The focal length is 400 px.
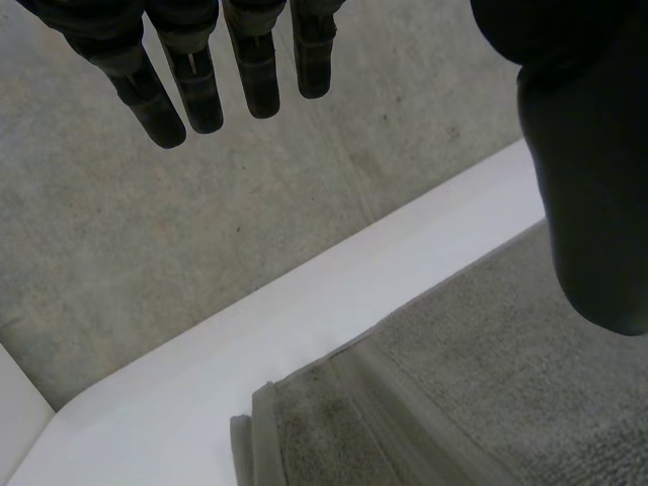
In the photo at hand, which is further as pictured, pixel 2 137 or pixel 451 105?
pixel 451 105

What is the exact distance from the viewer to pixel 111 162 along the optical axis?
0.565 m

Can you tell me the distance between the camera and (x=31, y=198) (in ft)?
1.777

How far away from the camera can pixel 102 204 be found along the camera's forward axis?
0.567m

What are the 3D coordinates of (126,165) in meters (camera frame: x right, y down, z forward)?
(-0.287, -0.117, 0.570)

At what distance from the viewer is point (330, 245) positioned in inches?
26.46

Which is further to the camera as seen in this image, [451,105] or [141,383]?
[451,105]

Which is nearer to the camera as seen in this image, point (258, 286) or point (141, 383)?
point (141, 383)

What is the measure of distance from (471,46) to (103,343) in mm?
789

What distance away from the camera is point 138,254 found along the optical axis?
589 millimetres

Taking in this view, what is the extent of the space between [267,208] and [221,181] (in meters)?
0.082

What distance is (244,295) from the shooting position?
0.640 meters

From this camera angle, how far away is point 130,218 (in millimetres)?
580

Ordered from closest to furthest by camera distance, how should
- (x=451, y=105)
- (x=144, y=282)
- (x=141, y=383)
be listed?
1. (x=141, y=383)
2. (x=144, y=282)
3. (x=451, y=105)

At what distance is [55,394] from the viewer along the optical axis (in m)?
0.574

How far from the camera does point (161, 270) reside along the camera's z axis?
0.601 metres

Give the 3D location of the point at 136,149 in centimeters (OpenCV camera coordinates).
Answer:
(-27.3, -14.1, 57.2)

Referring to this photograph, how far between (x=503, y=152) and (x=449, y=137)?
107 mm

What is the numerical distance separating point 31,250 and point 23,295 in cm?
6.4

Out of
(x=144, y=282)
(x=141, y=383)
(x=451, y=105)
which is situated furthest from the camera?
(x=451, y=105)

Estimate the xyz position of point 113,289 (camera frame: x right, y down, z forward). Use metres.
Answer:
(-0.312, 0.063, 0.585)

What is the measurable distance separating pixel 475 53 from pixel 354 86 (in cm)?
24.5

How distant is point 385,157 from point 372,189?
6.1 cm
